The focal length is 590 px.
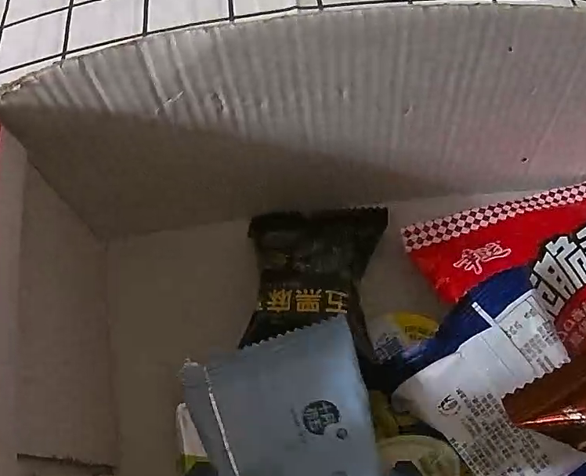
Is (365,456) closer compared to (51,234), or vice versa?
(365,456)

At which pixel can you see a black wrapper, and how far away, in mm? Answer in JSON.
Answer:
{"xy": [311, 277], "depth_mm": 202}

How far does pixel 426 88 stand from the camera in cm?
18.2

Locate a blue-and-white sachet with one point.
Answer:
(499, 426)

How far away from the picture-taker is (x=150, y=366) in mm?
229

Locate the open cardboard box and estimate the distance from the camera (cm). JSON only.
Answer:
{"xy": [350, 128], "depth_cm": 19.9}

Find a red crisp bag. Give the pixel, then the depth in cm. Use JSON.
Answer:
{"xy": [538, 270], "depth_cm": 20.3}

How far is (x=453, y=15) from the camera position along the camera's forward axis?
15.3 centimetres

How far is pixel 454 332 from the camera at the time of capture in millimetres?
188

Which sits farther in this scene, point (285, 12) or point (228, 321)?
point (285, 12)

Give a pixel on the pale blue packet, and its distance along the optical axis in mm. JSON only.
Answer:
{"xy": [303, 466], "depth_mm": 171}

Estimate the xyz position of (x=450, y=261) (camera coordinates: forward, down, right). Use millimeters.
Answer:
(217, 8, 60)

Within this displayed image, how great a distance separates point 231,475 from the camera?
174 millimetres

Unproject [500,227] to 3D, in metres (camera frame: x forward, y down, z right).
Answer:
(0.222, -0.006, 0.081)

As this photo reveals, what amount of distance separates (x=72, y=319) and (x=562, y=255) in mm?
181

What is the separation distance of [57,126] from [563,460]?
7.57 inches

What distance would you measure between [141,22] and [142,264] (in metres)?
0.15

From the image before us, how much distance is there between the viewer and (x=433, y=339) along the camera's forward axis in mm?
190

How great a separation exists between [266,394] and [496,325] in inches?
3.06

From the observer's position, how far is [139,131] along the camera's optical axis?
0.612 feet

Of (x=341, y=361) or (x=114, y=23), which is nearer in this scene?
(x=341, y=361)

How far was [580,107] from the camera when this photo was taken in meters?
0.19
